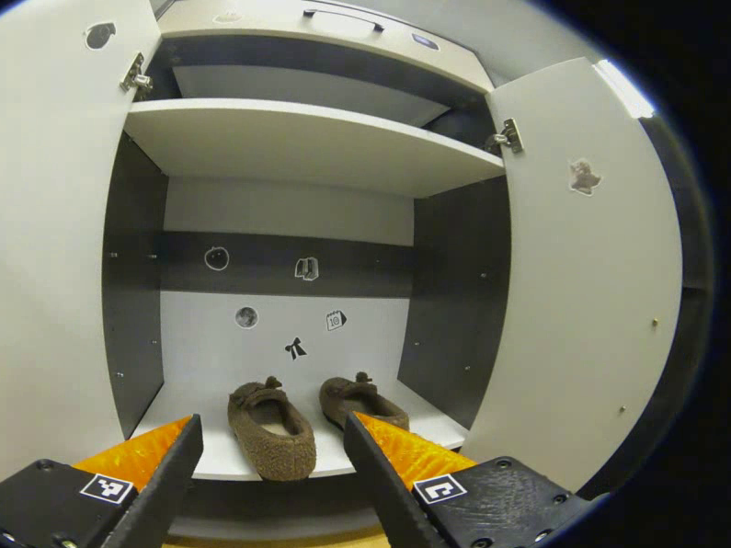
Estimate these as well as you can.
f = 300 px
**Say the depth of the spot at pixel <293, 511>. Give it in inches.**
14.1 in

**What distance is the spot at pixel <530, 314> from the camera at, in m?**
0.340 m

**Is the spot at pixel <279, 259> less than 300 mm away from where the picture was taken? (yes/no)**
No

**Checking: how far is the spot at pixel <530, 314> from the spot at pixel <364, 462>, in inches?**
12.5 in

